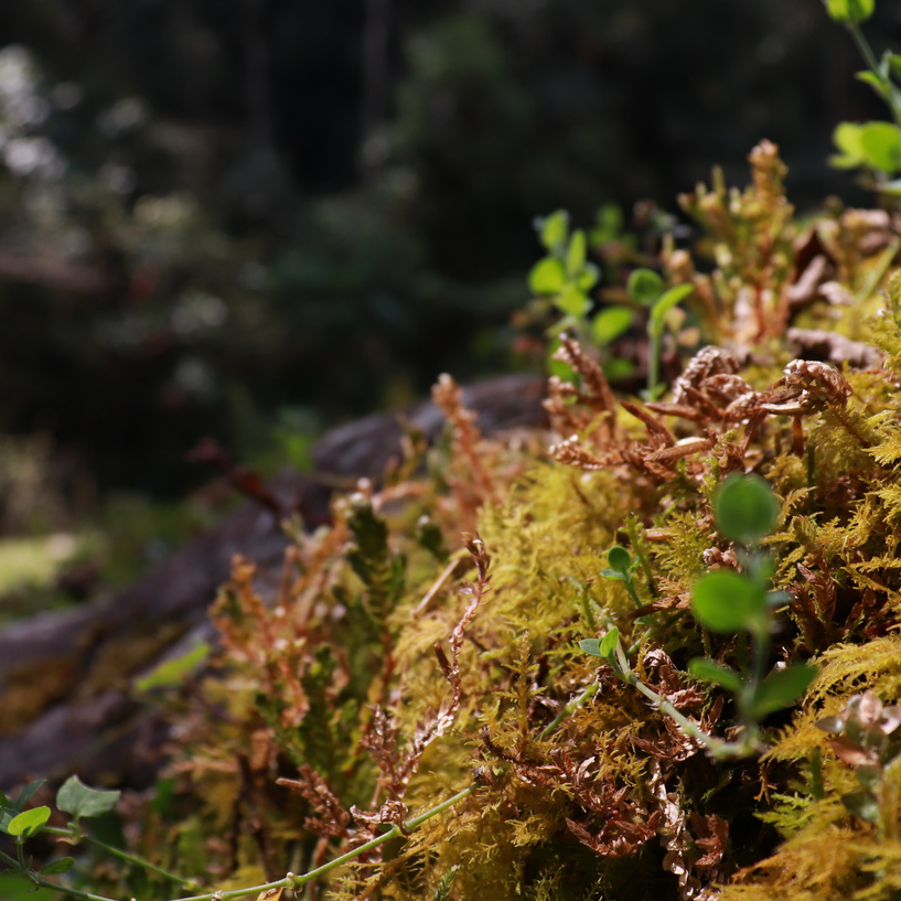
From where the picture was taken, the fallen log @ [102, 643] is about 51.2 centimetres away.
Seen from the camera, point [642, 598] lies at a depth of 27.2 centimetres.
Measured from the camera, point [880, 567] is 25.6 centimetres away.
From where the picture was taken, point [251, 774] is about 34.3 centimetres away.
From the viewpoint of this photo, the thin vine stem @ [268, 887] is 25.2 centimetres away.
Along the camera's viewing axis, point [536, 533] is 30.6 centimetres out.
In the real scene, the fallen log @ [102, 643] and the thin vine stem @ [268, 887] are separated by 28.4 centimetres, point to point.
